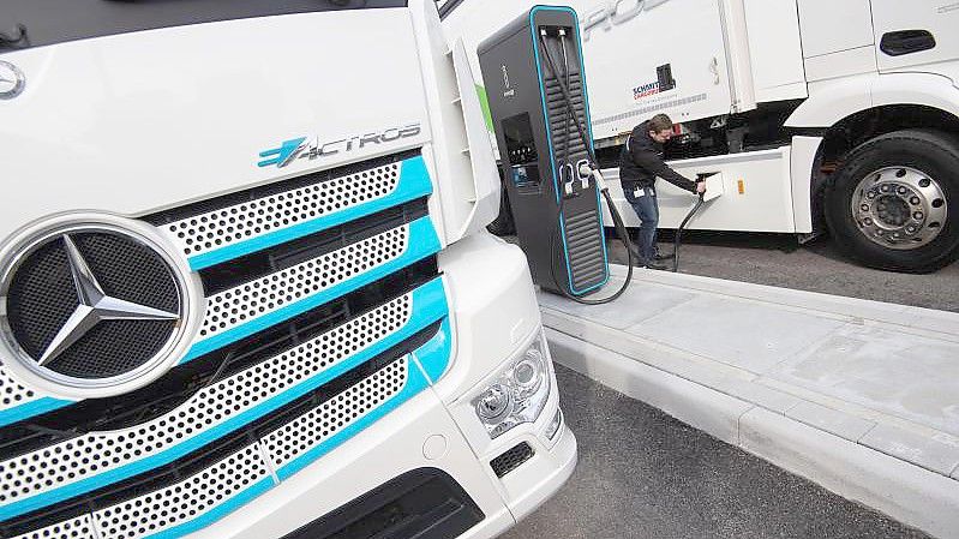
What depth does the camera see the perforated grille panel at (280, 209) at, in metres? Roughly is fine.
2.04 m or so.

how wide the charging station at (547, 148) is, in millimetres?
I'd estimate 670 mm.

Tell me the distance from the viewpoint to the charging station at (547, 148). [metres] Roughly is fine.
Depth: 4.63 m.

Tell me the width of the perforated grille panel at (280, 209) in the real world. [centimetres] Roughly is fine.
Best guess: 10 cm.

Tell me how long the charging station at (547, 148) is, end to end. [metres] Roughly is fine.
Around 2.07 m long.

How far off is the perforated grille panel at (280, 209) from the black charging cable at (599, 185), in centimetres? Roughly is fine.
Straight line: 313 cm.

